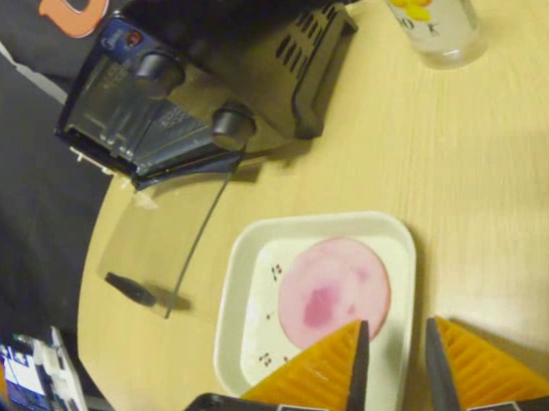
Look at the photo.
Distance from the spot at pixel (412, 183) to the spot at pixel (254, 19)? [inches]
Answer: 7.2
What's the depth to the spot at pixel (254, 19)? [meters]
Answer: 0.209
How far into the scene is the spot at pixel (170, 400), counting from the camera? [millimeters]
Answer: 270
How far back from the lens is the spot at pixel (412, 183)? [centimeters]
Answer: 17.5
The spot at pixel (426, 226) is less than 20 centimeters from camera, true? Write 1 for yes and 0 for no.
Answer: 1
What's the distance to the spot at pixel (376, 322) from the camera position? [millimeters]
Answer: 150
